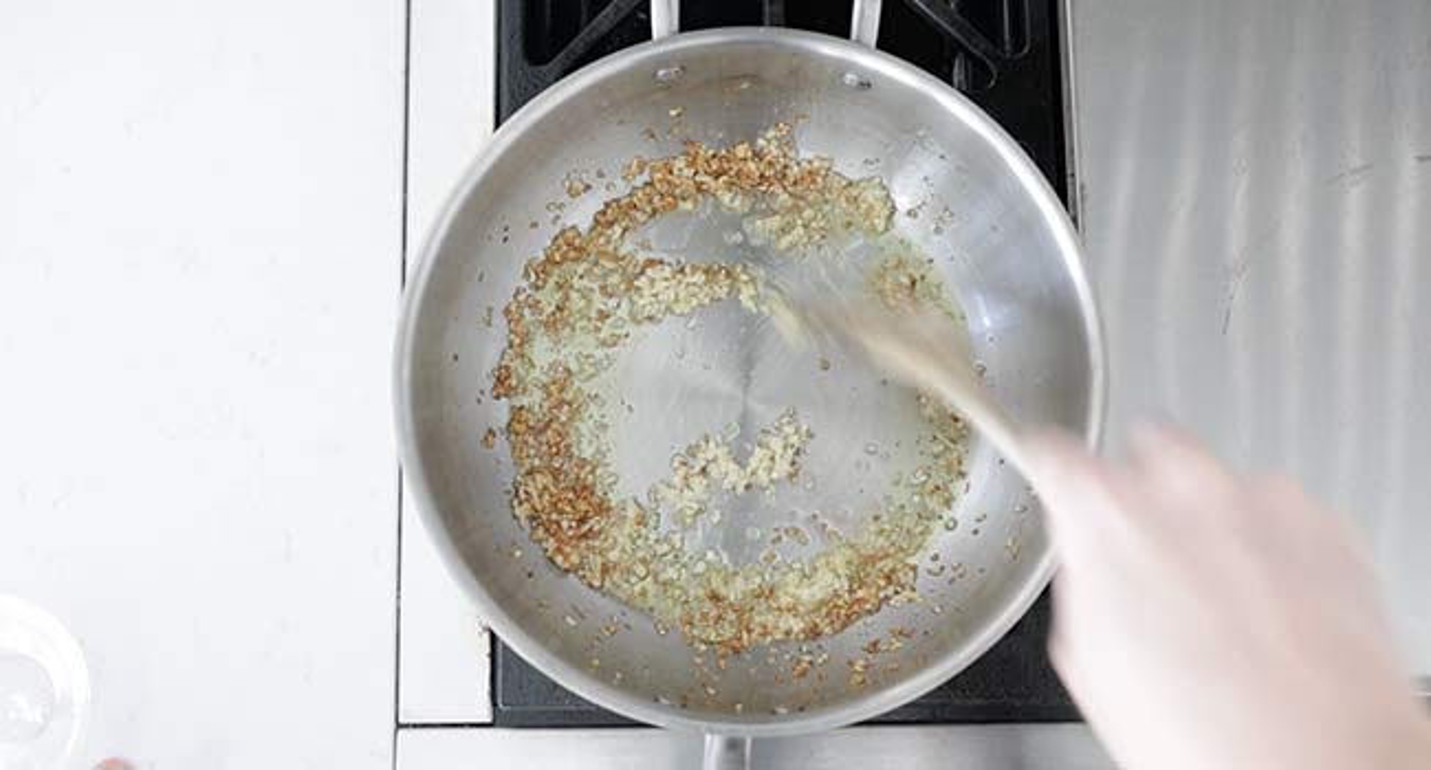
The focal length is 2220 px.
Operator: I need the width of the pan rim. Use a full sentence.
Robot: The span of the pan rim from edge to edge is 30 cm.
Operator: distance camera the pan rim
Use a full sentence.
Robot: The range from the camera to the pan rim is 95 cm.
